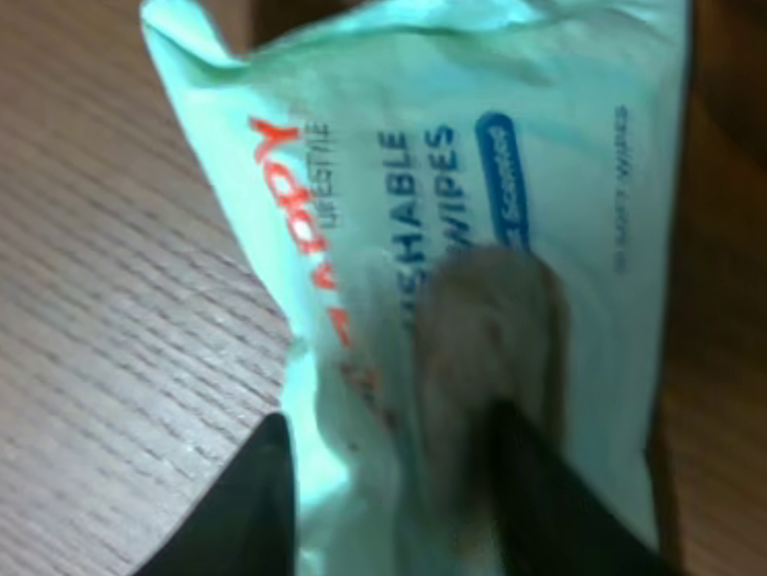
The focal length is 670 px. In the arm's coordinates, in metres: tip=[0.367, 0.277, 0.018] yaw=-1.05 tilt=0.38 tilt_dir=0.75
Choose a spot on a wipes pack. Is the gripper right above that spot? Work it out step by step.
Wipes pack: pixel (424, 165)
Where the gripper would land: (375, 468)
Offset right in the picture ≈ 0.006 m
Offset up in the picture ≈ 0.043 m
Picture right, in the arm's axes = (cos(yaw), sin(yaw)) = (cos(-1.05), sin(-1.05)) = (0.498, -0.867)
Picture up, in the arm's axes = (-sin(yaw), cos(yaw)) = (0.867, 0.498)
Move = offset right · picture right + offset up · picture up = 0.006 · (0.498, -0.867) + 0.043 · (0.867, 0.498) = (0.040, 0.016) m
New position = tip + move = (0.367, 0.277) + (0.040, 0.016) = (0.407, 0.293) m
Distance to move = √(0.040² + 0.016²) = 0.043 m
Lined up (within 0.02 m)? 0.043 ≥ 0.02, so no
